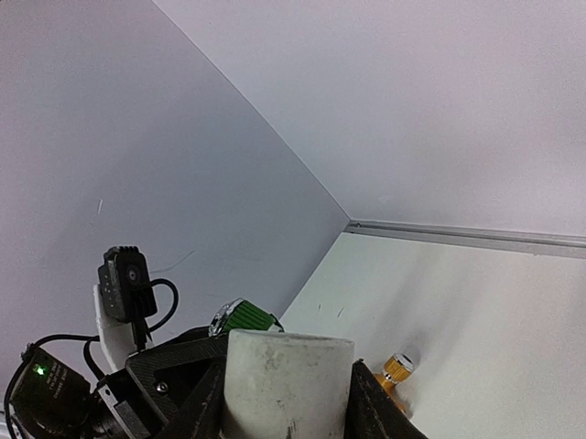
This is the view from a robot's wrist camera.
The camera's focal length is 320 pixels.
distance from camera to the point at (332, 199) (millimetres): 788
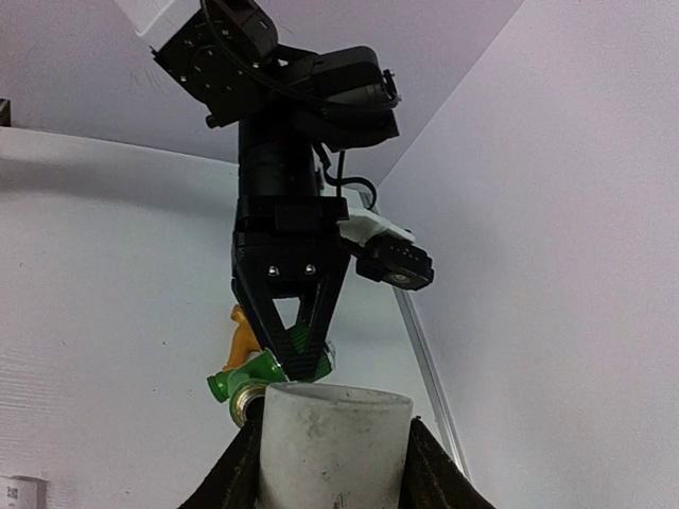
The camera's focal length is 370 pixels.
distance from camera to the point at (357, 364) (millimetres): 492
